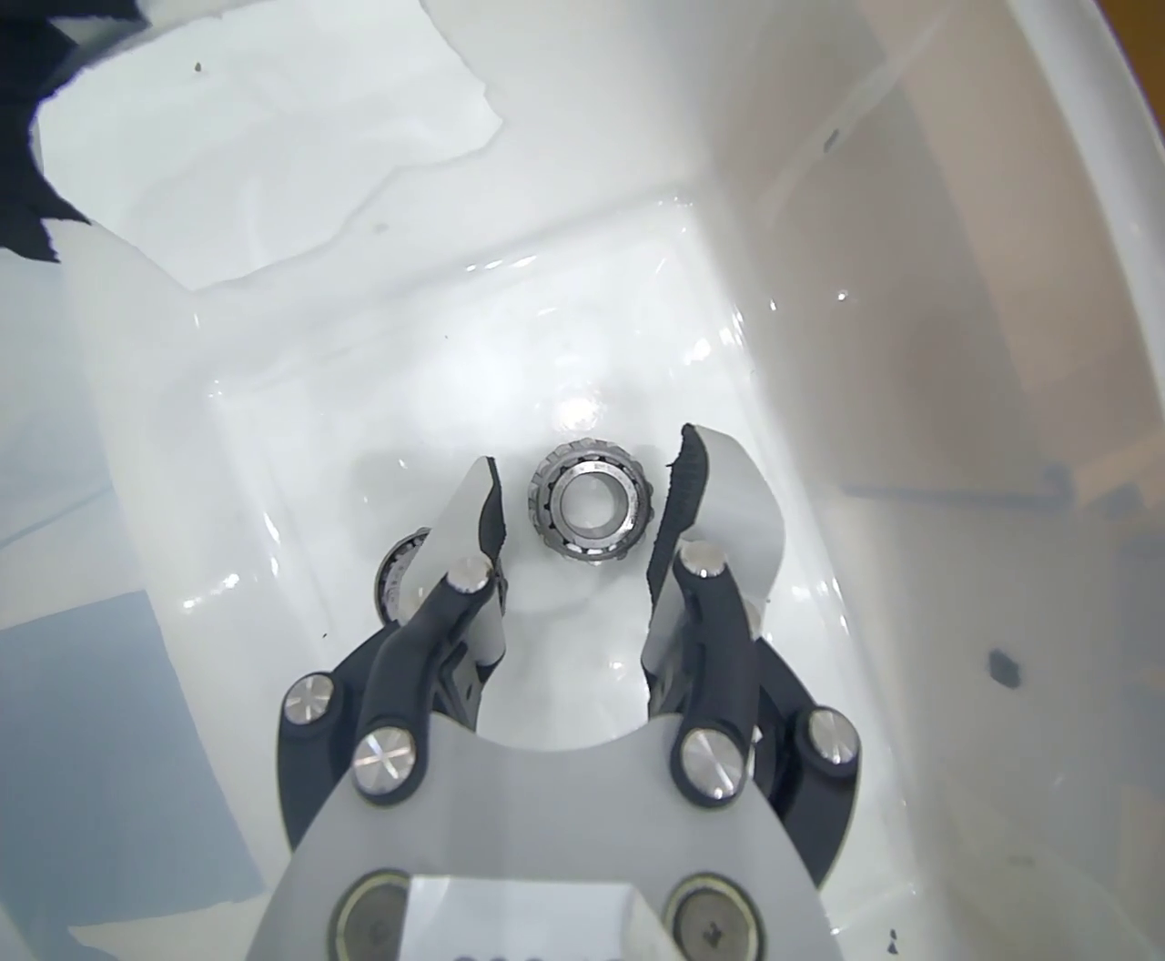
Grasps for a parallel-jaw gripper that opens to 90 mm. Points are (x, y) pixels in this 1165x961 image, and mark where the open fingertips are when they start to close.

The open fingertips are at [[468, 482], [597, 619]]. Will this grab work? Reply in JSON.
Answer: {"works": false, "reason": "slips"}

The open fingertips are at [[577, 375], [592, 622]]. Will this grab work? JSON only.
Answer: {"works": true}

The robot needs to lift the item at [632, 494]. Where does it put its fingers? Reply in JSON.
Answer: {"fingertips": [[518, 561], [656, 437]]}

